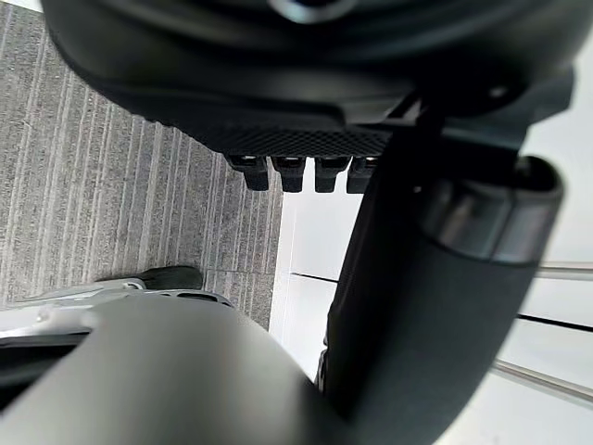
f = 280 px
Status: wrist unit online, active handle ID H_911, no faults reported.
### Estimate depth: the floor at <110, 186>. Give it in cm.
51.0

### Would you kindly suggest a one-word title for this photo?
Robotics

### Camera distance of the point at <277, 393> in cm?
6.1

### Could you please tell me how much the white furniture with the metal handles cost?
I'm sorry, but the photo can't show what it cost.

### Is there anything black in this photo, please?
Yes, there is.

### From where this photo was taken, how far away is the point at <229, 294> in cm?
59.7

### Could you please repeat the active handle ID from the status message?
It's H_911.

